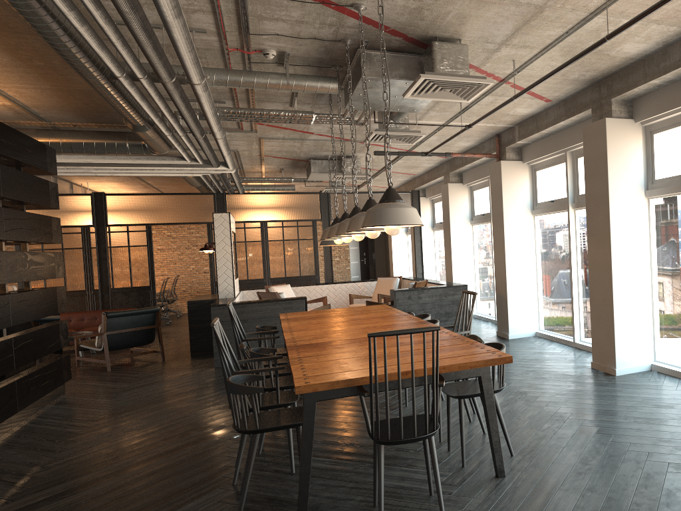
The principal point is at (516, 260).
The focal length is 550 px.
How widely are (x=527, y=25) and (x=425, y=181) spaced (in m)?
8.49

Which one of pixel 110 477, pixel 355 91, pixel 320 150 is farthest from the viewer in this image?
pixel 320 150

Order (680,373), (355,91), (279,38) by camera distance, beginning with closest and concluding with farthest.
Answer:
(279,38), (355,91), (680,373)

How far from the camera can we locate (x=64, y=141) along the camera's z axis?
21.0 feet

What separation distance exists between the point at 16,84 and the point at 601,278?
583 centimetres

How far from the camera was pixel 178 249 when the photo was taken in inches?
582

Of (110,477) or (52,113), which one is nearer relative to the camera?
(110,477)

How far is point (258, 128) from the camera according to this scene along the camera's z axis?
7.26m

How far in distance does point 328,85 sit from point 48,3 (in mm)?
2034

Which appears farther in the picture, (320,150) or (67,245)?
(67,245)

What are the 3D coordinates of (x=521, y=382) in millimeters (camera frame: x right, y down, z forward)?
(63, 1245, 5685)

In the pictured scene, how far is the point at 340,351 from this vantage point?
3.54 metres

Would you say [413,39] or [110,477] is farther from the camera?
[413,39]

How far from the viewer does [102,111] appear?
6.07 meters

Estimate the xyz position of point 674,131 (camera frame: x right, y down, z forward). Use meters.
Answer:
(1.59, -1.31, 5.57)

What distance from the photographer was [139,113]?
5241 mm

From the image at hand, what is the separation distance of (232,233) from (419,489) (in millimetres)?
6748

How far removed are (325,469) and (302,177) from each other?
969 cm

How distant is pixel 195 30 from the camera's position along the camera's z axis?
402 cm

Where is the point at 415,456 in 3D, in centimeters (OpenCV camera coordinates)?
(-68, 134, 379)

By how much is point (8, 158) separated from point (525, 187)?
19.2 feet

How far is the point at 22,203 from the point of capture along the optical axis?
18.0 feet

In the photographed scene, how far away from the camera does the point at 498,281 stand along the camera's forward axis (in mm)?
8568
